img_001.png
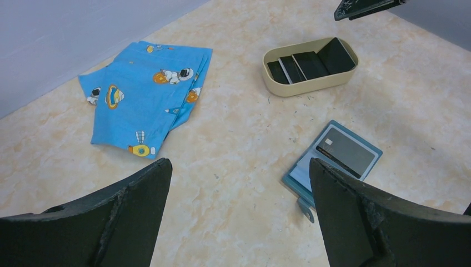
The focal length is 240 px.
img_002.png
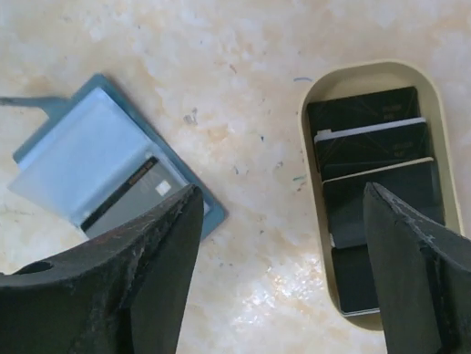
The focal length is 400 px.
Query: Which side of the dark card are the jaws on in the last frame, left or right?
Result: left
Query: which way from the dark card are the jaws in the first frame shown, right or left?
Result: left
